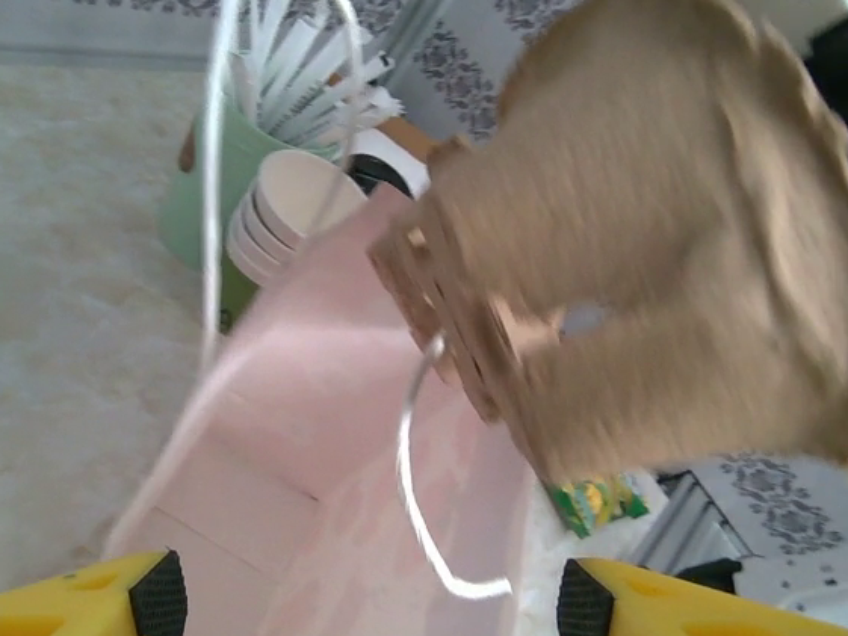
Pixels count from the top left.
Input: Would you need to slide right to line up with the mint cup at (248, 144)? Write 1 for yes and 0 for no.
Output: 0
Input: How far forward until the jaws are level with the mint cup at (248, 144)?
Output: 0.378 m.
